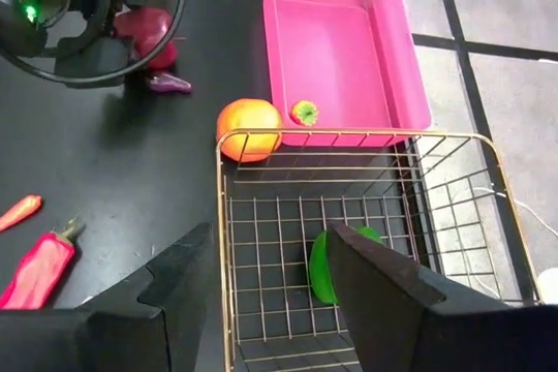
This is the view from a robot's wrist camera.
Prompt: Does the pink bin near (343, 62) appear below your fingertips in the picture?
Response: no

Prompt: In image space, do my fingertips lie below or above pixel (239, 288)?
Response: above

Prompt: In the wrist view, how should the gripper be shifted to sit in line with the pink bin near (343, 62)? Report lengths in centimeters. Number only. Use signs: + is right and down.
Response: [13, -5]

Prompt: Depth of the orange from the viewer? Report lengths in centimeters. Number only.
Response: 36

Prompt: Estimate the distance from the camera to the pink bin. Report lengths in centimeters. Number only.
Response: 49

